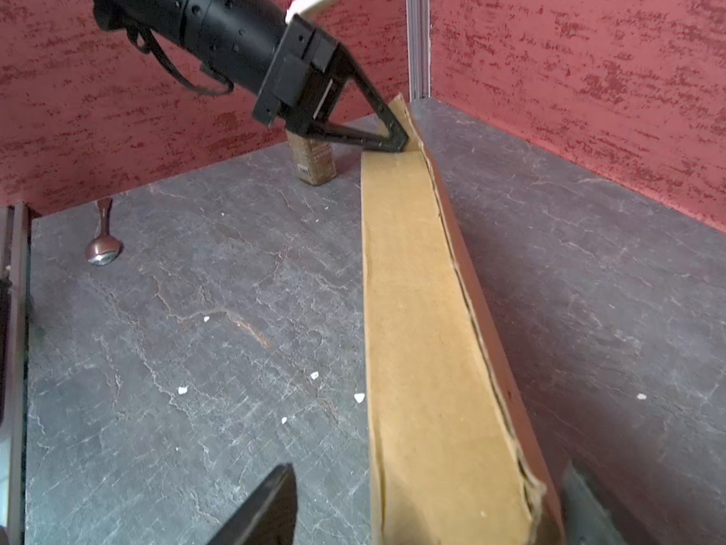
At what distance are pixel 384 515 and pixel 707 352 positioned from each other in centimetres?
37.3

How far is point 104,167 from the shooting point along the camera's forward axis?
695 mm

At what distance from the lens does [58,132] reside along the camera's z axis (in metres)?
0.645

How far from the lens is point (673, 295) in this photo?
367 mm

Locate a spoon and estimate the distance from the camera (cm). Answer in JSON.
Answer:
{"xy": [103, 245], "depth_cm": 54.6}

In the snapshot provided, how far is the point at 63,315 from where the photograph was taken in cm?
47.2

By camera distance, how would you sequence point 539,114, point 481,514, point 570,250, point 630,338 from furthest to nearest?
point 539,114 → point 570,250 → point 630,338 → point 481,514

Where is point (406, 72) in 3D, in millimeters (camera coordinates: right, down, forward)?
(103, -419, 857)

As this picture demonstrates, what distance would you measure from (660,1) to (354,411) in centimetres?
55.6

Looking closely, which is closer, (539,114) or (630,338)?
(630,338)

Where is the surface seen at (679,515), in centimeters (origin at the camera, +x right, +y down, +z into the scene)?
(21.7, 15.6, 23.9)

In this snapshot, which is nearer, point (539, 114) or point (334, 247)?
point (334, 247)

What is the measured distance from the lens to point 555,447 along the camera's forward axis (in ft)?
0.935

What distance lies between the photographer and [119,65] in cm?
63.4

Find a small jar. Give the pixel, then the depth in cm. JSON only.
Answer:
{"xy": [314, 160], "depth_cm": 58.5}

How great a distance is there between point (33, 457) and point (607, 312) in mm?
514

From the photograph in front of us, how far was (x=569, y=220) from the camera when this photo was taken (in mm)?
476

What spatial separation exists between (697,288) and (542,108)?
382 millimetres

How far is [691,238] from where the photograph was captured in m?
0.421
